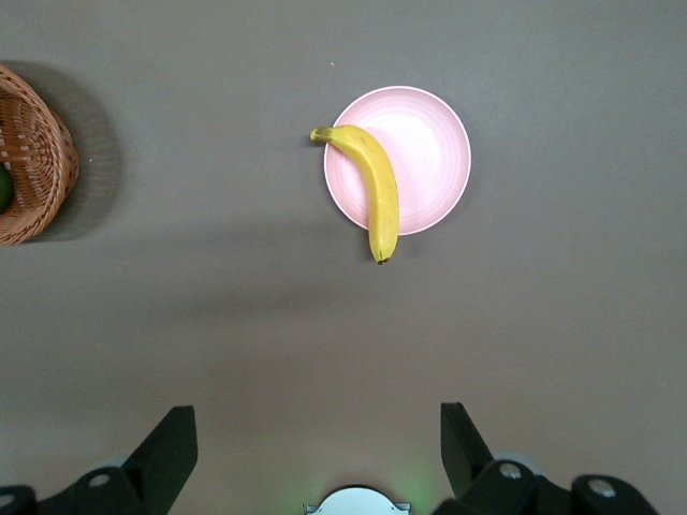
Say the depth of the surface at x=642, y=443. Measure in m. 0.665 m, roughly.
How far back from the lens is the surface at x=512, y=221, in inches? The camera is 23.3 in from the surface at x=512, y=221.
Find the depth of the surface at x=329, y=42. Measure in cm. It's 54.7 cm away.
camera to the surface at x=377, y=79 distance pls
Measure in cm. The surface at x=377, y=79 sits about 55.6 cm away.
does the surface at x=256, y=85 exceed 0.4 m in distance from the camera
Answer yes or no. Yes.
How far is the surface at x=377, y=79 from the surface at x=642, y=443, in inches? It comes to 27.7 in.
